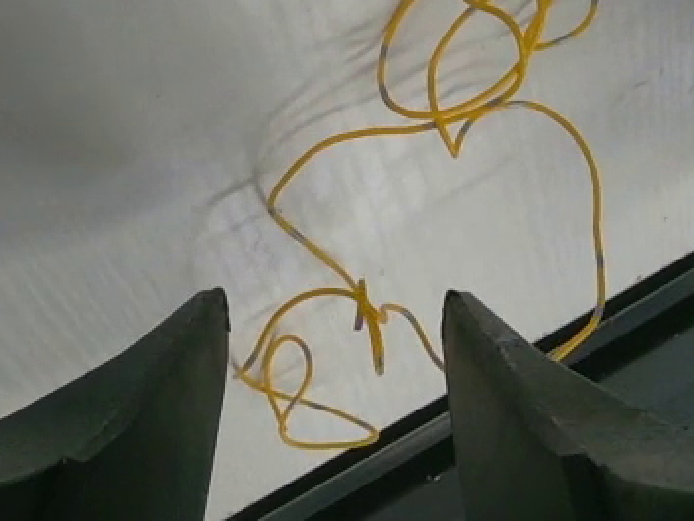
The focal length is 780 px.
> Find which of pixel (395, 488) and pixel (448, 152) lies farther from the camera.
pixel (395, 488)
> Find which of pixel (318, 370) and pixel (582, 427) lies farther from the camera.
pixel (318, 370)
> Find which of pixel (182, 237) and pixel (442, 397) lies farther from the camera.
pixel (442, 397)
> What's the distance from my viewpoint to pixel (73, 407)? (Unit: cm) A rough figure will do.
about 9cm
